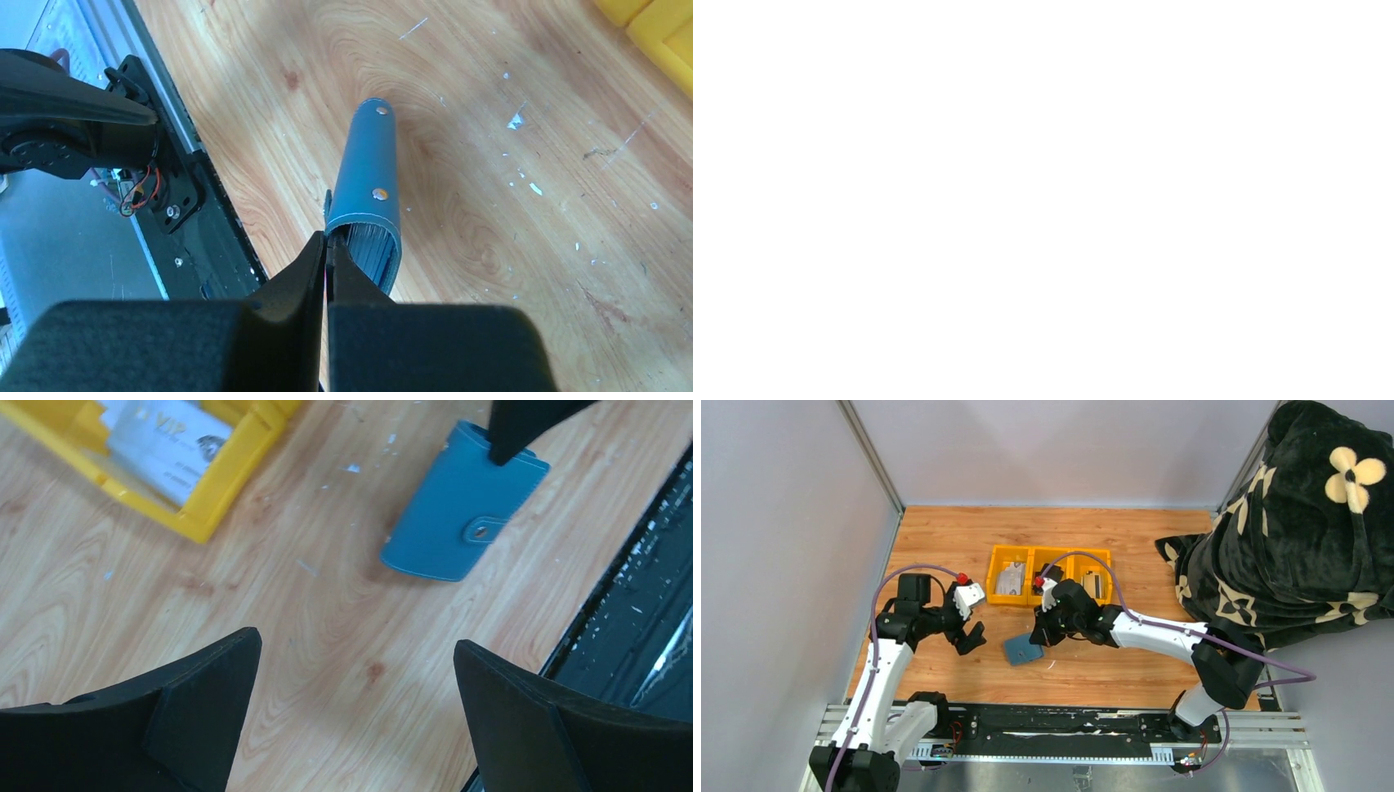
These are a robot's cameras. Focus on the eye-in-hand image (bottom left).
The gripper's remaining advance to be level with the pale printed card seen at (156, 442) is 20.7 cm.
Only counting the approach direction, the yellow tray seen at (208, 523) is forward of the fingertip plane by 13.6 cm.
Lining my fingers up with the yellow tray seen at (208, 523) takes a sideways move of 11.3 cm to the left.
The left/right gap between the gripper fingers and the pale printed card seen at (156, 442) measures 16.9 cm to the left.
